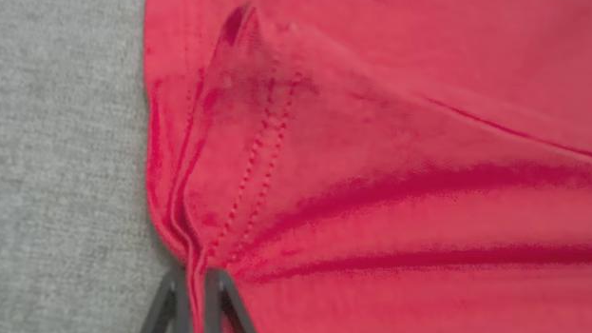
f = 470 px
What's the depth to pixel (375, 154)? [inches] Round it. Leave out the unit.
5
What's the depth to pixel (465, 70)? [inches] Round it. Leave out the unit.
6
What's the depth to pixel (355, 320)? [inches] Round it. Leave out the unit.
4
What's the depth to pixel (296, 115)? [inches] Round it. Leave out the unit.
4
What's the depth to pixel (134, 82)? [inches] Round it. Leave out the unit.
5
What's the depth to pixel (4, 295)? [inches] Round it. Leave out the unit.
3
